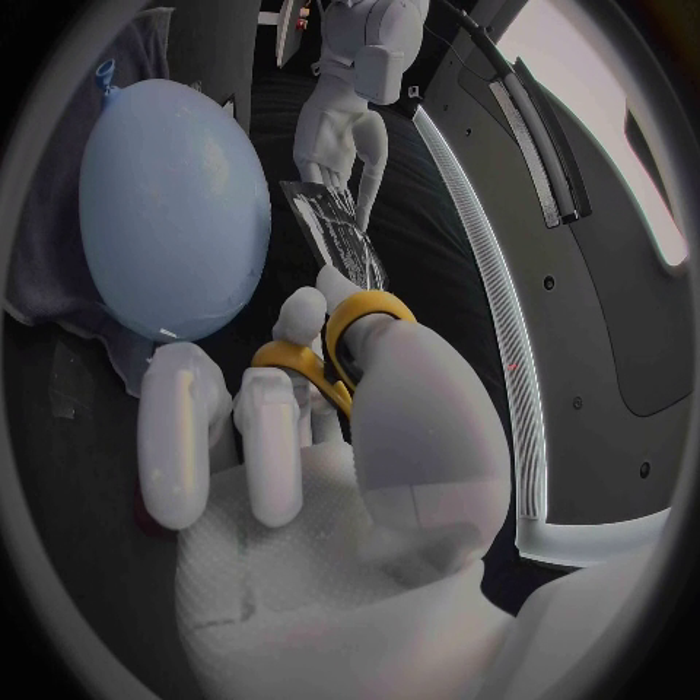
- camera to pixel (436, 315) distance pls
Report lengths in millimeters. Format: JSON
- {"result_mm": 1001}
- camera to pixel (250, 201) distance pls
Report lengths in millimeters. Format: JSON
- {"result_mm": 122}
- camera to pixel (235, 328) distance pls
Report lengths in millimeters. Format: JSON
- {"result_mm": 619}
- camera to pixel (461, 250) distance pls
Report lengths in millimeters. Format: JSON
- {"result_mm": 1307}
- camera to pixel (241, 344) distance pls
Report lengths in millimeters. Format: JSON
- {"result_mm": 614}
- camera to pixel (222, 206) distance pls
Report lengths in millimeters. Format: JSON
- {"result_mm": 100}
